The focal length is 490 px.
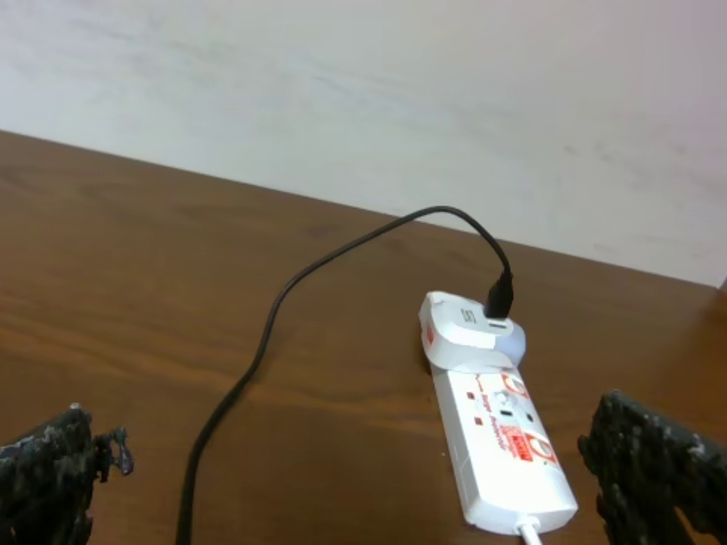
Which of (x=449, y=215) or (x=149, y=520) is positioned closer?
(x=149, y=520)

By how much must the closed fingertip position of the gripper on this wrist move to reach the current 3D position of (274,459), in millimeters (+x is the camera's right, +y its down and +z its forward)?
(-45, 74, 188)

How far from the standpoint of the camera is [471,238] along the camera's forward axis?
0.650 m

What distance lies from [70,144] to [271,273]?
1.112 ft

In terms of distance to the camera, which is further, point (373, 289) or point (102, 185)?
point (102, 185)

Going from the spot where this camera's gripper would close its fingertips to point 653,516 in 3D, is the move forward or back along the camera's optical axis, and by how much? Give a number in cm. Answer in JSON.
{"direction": "back", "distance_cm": 1.9}

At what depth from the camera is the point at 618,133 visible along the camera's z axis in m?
0.593

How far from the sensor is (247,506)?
253 millimetres

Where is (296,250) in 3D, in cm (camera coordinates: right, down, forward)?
(-6.9, -2.2, 49.5)

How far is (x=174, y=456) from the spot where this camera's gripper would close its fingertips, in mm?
209

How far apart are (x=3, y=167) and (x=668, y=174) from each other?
2.506 feet

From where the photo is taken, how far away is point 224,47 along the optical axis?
1.733 feet

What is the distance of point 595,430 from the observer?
0.092m

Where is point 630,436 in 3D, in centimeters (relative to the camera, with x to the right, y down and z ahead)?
(4.4, 2.7, 8.4)

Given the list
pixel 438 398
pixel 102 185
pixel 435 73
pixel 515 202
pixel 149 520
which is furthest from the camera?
pixel 515 202

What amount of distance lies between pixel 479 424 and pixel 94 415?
0.766 feet

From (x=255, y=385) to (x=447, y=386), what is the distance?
0.135m

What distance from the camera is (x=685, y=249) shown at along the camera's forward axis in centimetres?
67.9

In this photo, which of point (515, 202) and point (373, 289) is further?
point (515, 202)

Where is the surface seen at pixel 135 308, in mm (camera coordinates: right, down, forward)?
(-172, 27, 359)

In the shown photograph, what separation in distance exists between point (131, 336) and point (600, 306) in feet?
1.649

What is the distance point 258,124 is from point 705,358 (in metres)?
0.554

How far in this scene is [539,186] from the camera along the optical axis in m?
0.627

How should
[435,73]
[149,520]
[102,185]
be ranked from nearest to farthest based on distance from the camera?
[149,520] < [102,185] < [435,73]

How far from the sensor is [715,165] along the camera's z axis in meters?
0.618

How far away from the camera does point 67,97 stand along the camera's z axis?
54.6 cm

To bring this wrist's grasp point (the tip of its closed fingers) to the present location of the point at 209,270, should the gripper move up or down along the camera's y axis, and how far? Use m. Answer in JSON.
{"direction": "up", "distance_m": 0.036}
